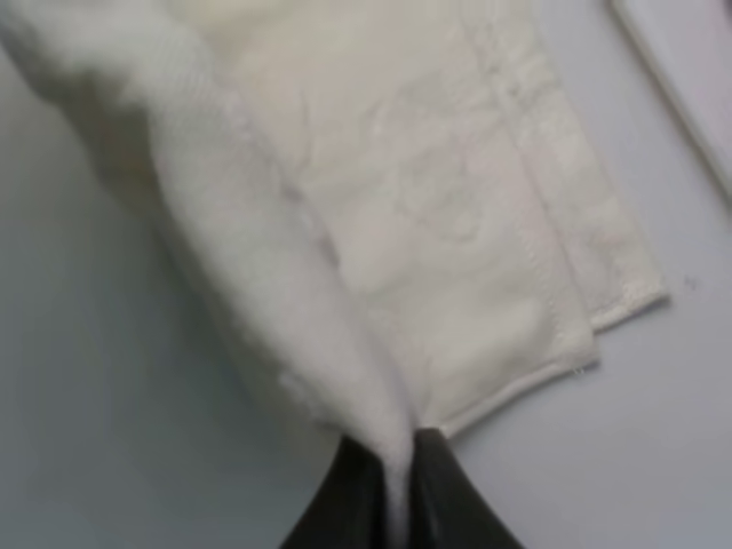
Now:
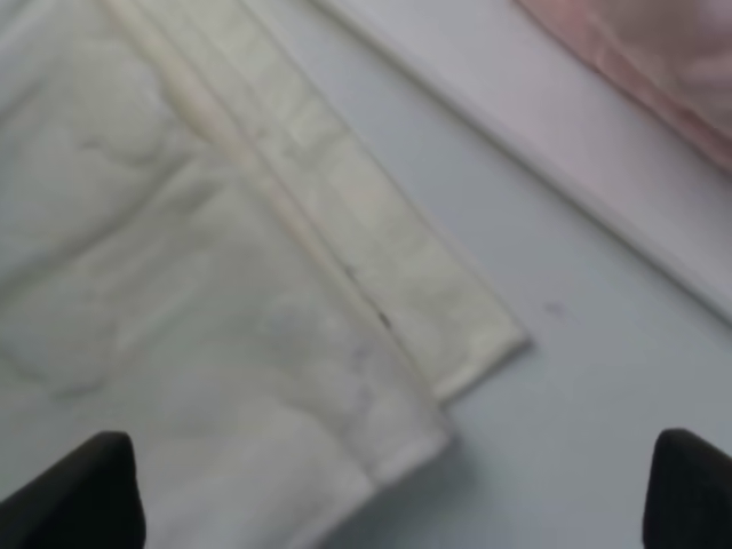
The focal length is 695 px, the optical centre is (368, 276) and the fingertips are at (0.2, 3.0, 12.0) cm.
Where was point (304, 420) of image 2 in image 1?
[472, 294]
